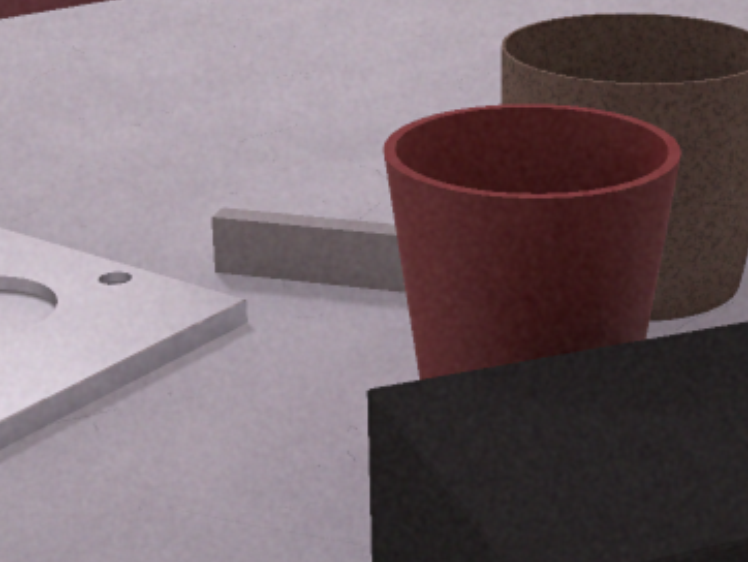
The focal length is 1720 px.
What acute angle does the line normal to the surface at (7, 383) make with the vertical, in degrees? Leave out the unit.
0
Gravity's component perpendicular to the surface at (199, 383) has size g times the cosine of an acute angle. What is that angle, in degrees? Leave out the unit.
0
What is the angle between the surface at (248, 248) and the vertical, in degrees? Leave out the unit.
0
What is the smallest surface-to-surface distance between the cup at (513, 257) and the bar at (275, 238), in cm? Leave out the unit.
7.5
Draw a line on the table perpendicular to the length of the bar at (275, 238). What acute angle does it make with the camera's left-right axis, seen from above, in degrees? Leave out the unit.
72
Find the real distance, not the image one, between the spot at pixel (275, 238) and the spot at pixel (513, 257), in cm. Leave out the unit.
18.1
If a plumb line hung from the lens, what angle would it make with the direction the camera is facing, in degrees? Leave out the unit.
67
